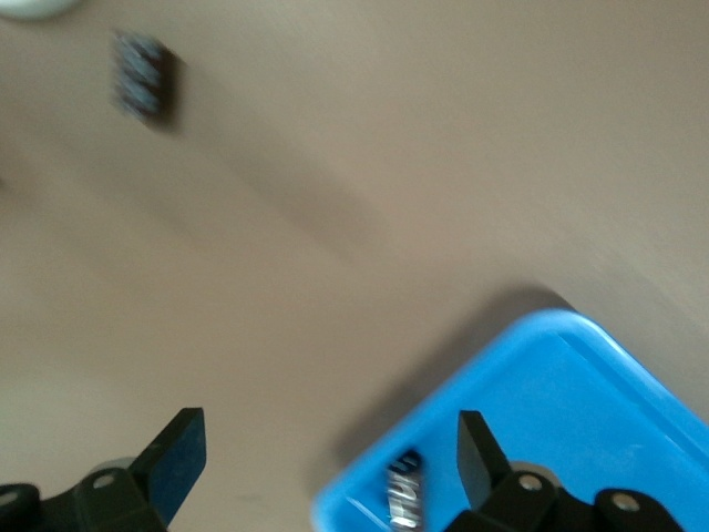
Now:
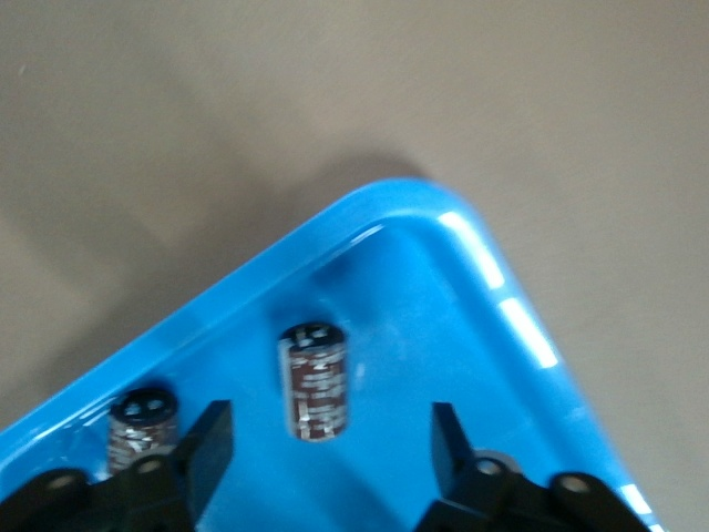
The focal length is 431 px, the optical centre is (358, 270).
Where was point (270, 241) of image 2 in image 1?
[464, 350]
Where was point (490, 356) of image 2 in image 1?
[628, 401]
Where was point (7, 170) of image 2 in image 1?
[311, 336]
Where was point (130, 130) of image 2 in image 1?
[374, 303]
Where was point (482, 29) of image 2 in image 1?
[575, 206]
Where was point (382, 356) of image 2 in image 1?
[550, 411]
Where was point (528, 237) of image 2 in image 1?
[637, 318]
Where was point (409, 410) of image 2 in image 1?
[576, 445]
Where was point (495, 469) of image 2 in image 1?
on the gripper
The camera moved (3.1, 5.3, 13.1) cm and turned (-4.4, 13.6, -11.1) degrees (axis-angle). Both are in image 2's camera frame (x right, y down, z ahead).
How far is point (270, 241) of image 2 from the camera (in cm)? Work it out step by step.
Same point in image 1: (464, 350)
Lens distortion: small
With the camera's turn undone = (464, 350) rotated by (4.4, -13.6, 11.1) degrees = (346, 323)
Parallax in y = 323 − 241 = 82 px
Pixels from centre = 323 − 270 = 53 px
Depth = (focal length × move down − pixels from centre × move ahead) / parallax = (431 × 5.3 − 53 × 13.1) / 82 = (2284.3 − 694.3) / 82 = 1590 / 82 = 19.4 cm
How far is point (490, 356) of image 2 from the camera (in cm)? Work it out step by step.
Same point in image 1: (628, 401)
Lens distortion: small
With the camera's turn undone = (628, 401) rotated by (4.4, -13.6, 11.1) degrees = (476, 389)
Parallax in y = 389 − 356 = 33 px
Pixels from centre = 389 − 270 = 119 px
Depth = (focal length × move down − pixels from centre × move ahead) / parallax = (431 × 5.3 − 119 × 13.1) / 33 = (2284.3 − 1558.9) / 33 = 725.4 / 33 = 22.0 cm
